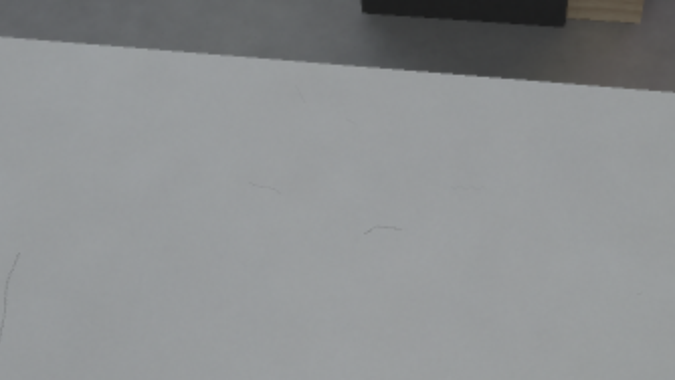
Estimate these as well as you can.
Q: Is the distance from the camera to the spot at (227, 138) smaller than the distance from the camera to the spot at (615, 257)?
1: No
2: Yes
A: 1: No
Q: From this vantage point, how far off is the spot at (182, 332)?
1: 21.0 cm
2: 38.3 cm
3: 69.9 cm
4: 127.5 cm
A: 1: 21.0 cm
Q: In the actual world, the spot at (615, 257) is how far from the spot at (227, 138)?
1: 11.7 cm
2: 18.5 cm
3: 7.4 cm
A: 1: 11.7 cm
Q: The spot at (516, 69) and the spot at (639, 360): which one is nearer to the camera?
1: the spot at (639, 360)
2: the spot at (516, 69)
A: 1: the spot at (639, 360)
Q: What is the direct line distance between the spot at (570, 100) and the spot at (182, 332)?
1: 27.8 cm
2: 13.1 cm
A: 2: 13.1 cm
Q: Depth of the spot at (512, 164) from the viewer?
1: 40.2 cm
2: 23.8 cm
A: 2: 23.8 cm
